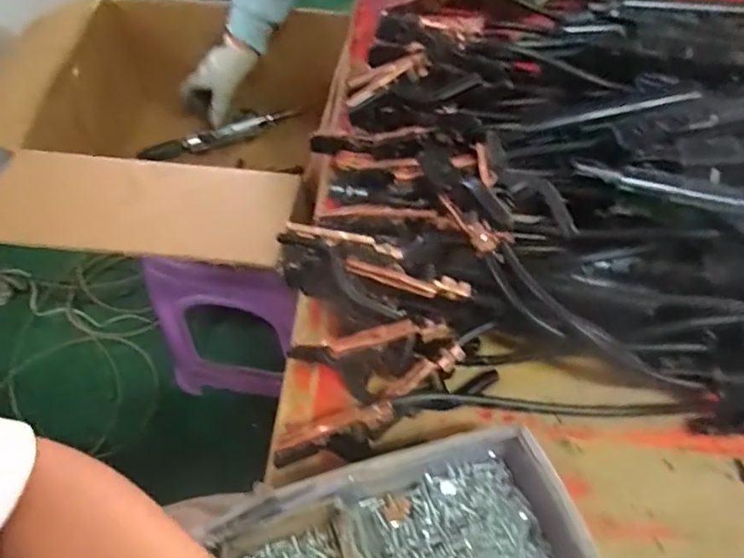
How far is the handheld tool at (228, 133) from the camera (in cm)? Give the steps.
Opposite edges: (142, 160), (296, 112)
Actual size parallel to the image plane ≈ 28.5 cm
Size in the image = sqrt((296 - 142)^2 + (160 - 112)^2) = 161 px
Focal length ≈ 560 px
Depth = focal length * actual size / size in the image = 560 * 28.5 / 161 = 99.1 cm
